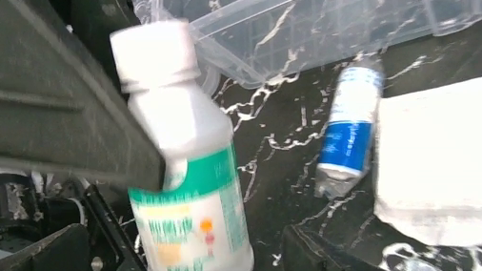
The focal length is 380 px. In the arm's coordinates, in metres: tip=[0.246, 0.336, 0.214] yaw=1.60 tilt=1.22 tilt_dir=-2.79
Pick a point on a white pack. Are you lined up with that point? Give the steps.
White pack: at (442, 156)
Going straight down, the gripper lands at: (184, 230)
Offset right in the picture ≈ 0.077 m
Offset up in the picture ≈ 0.059 m
Picture right, in the arm's axes = (cos(yaw), sin(yaw)) = (cos(1.60), sin(1.60)) = (-0.029, 1.000)
Picture up, in the arm's axes = (-sin(yaw), cos(yaw)) = (-1.000, -0.029)
Move = offset right × picture right + offset up × picture up = 0.077 × (-0.029, 1.000) + 0.059 × (-1.000, -0.029) = (-0.061, 0.075) m
Target = tip + move = (0.246, 0.336) + (-0.061, 0.075) = (0.185, 0.411) m
Distance to move = √((-0.061)² + 0.075²) = 0.097 m
Lined up (within 0.02 m)? 0.097 ≥ 0.02, so no
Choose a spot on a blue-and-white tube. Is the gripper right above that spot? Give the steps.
Blue-and-white tube: at (347, 132)
Going straight down, the gripper lands at: (184, 230)
Offset right in the picture ≈ 0.021 m
Offset up in the picture ≈ 0.085 m
Picture right, in the arm's axes = (cos(yaw), sin(yaw)) = (cos(1.60), sin(1.60)) = (-0.029, 1.000)
Picture up, in the arm's axes = (-sin(yaw), cos(yaw)) = (-1.000, -0.029)
Move = offset right × picture right + offset up × picture up = 0.021 × (-0.029, 1.000) + 0.085 × (-1.000, -0.029) = (-0.086, 0.019) m
Target = tip + move = (0.246, 0.336) + (-0.086, 0.019) = (0.160, 0.355) m
Distance to move = √((-0.086)² + 0.019²) = 0.088 m
Lined up (within 0.02 m)? 0.088 ≥ 0.02, so no
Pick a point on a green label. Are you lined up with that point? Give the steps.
Green label: at (186, 215)
Going straight down, the gripper lands at: (184, 230)
Offset right in the picture ≈ 0.017 m
Offset up in the picture ≈ 0.003 m
Picture right, in the arm's axes = (cos(yaw), sin(yaw)) = (cos(1.60), sin(1.60)) = (-0.029, 1.000)
Picture up, in the arm's axes = (-sin(yaw), cos(yaw)) = (-1.000, -0.029)
Move = offset right × picture right + offset up × picture up = 0.017 × (-0.029, 1.000) + 0.003 × (-1.000, -0.029) = (-0.003, 0.017) m
Target = tip + move = (0.246, 0.336) + (-0.003, 0.017) = (0.243, 0.353) m
Distance to move = √((-0.003)² + 0.017²) = 0.017 m
Lined up (within 0.02 m)? 0.017 < 0.02, so yes
